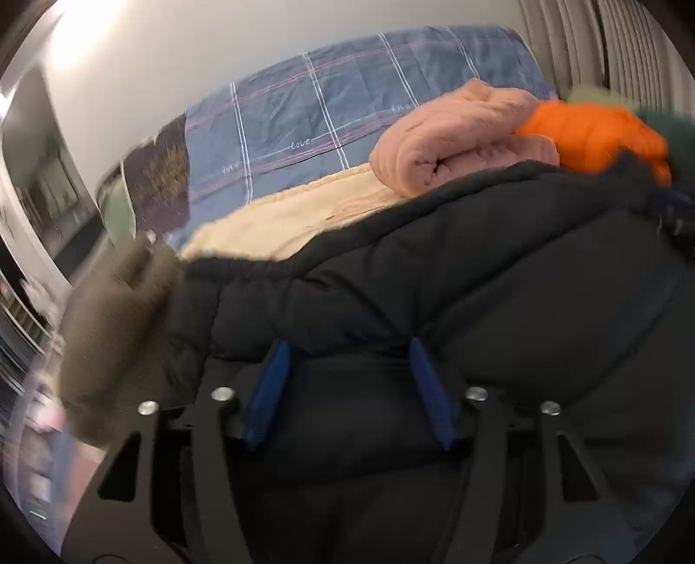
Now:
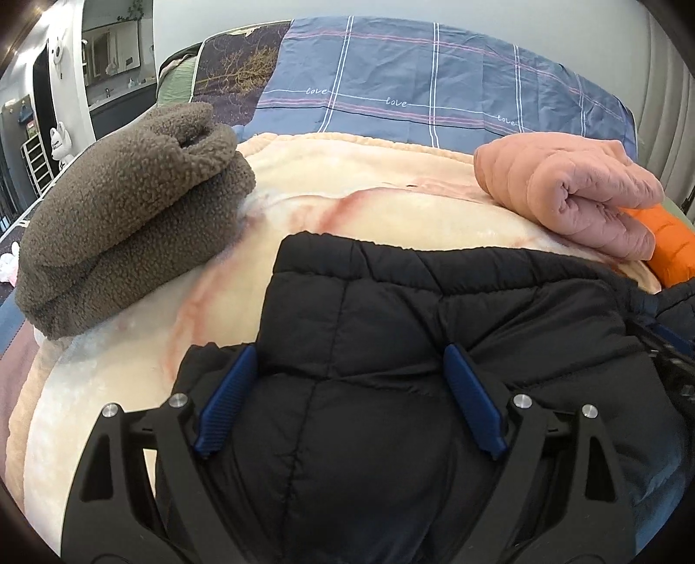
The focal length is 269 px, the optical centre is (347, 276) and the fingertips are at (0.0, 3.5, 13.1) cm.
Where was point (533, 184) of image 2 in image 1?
[397, 174]
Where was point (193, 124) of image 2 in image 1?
[133, 257]
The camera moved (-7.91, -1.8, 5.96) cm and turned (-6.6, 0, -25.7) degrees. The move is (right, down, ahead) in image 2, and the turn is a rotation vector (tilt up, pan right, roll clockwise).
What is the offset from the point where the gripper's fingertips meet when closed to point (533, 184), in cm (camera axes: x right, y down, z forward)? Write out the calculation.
In image 1: (397, 174)
Lens distortion: too large to triangulate
Depth ≈ 21.1 cm
Right of the camera ≈ 18.7 cm
Down from the camera ≈ -9.3 cm
From the fingertips = (right, down, depth) - fingertips = (18.7, -9.3, 21.1) - (0.0, 3.5, 13.1) = (18.7, -12.8, 8.0) cm
Would the fingertips close on that exact spot? no
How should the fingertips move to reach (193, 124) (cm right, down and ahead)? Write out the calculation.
In image 1: (133, 257)
Lens distortion: too large to triangulate
Depth ≈ 20.5 cm
Right of the camera ≈ -15.6 cm
Down from the camera ≈ -15.4 cm
From the fingertips = (right, down, depth) - fingertips = (-15.6, -15.4, 20.5) - (0.0, 3.5, 13.1) = (-15.6, -18.9, 7.4) cm
Would the fingertips close on that exact spot? no
